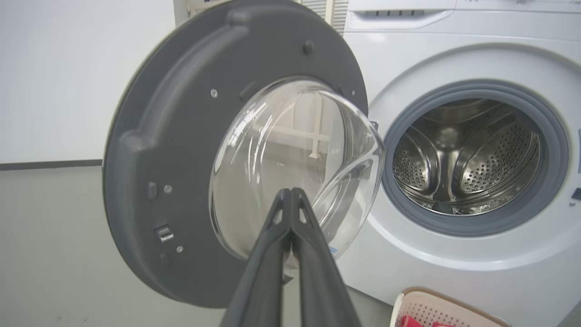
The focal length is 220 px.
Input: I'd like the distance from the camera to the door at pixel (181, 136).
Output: The depth is 209 mm.
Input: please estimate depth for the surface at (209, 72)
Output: About 212 mm from the camera.
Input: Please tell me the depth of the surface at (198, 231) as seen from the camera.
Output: Around 246 mm.
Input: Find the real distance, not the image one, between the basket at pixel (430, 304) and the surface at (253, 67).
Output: Around 711 mm.
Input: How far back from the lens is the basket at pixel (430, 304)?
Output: Maybe 584 mm.
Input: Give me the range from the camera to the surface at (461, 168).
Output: I'd say 790 mm.
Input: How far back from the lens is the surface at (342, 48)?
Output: About 344 mm.
